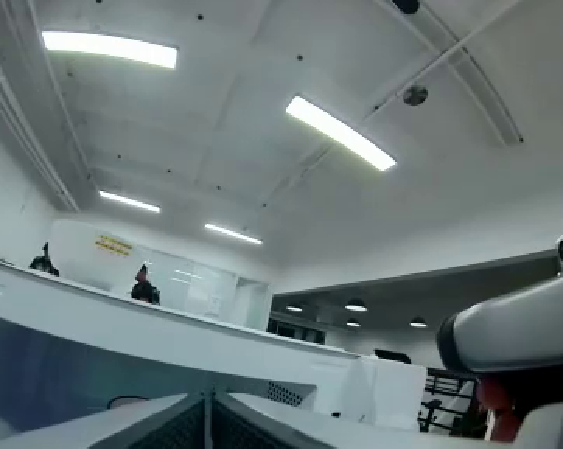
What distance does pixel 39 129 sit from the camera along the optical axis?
2336 millimetres

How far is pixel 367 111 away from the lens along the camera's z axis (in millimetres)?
2889

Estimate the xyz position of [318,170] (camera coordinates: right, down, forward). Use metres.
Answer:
(0.606, -0.891, 4.050)

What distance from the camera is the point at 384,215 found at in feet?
12.637

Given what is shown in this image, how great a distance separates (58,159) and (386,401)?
5084mm

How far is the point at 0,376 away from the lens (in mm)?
98

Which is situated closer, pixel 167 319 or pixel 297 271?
pixel 167 319

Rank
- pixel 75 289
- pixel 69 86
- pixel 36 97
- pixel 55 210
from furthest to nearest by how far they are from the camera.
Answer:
1. pixel 55 210
2. pixel 69 86
3. pixel 36 97
4. pixel 75 289

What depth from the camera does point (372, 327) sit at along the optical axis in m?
5.654

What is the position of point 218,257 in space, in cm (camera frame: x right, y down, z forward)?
(-145.9, 74.4, 537.1)

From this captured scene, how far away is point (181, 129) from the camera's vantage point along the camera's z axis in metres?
3.513

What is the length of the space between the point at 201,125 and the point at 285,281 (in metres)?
3.614

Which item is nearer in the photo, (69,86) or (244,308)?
(69,86)

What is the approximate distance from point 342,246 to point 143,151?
13.348ft

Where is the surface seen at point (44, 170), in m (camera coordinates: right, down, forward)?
(-3.884, -1.224, 2.789)

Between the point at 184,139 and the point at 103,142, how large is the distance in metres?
1.712

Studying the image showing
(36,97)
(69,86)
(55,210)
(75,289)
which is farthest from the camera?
(55,210)

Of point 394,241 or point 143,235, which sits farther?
point 143,235

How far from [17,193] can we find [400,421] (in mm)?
4810

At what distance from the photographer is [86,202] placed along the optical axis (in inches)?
176.28

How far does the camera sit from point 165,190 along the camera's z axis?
500.6 centimetres

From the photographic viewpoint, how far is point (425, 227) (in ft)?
10.570

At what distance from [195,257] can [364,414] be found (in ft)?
17.739
